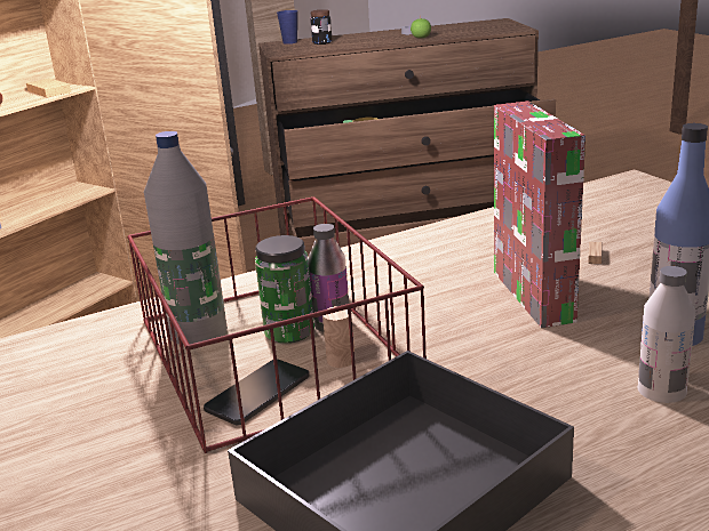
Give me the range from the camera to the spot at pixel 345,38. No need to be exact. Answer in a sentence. The depth is 9 ft.
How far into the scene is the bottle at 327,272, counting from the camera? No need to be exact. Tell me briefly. Roughly 4 ft from the viewpoint.
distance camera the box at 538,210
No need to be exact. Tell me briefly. Close to 4 ft.
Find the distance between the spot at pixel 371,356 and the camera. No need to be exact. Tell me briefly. Looks like 4 ft.
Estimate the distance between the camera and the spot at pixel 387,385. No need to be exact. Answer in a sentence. The spot at pixel 387,385 sits about 4 ft away.
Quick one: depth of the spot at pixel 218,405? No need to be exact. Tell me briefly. Roughly 4 ft from the viewpoint.
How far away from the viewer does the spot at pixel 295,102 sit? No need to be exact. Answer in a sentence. Its depth is about 9 ft.
